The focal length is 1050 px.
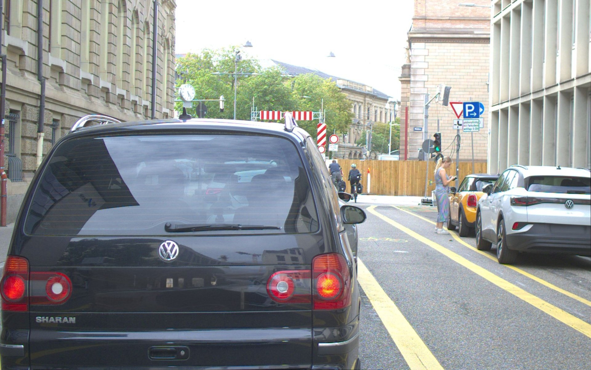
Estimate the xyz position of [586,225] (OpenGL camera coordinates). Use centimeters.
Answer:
(452, -68, -1626)

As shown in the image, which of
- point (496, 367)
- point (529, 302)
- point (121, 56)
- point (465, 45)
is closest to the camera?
point (496, 367)

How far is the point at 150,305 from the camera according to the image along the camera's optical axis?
4.72m

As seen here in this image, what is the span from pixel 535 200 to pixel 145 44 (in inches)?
1132

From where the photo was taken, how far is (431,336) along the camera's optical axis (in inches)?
374

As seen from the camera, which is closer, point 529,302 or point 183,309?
point 183,309

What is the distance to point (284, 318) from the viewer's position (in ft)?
15.5

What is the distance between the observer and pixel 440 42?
64193mm

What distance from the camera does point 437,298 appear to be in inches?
482

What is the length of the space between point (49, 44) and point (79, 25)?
13.5ft

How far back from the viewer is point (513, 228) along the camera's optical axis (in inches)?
657

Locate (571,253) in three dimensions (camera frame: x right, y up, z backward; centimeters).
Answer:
(432, -111, -1638)

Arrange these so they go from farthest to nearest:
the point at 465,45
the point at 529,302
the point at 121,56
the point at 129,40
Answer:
1. the point at 465,45
2. the point at 129,40
3. the point at 121,56
4. the point at 529,302

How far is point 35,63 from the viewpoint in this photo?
24627 mm

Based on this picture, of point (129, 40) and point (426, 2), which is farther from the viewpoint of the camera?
point (426, 2)

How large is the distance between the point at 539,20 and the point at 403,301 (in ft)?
94.9

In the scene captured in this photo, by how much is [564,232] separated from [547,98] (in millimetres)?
21198

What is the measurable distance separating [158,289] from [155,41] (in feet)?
139

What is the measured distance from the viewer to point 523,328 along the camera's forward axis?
1017 cm

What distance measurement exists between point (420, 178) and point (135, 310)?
55.1 meters

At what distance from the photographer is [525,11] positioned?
40662 mm

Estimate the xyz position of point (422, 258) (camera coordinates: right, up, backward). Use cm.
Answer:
(216, -128, -1764)

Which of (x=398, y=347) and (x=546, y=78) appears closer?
(x=398, y=347)
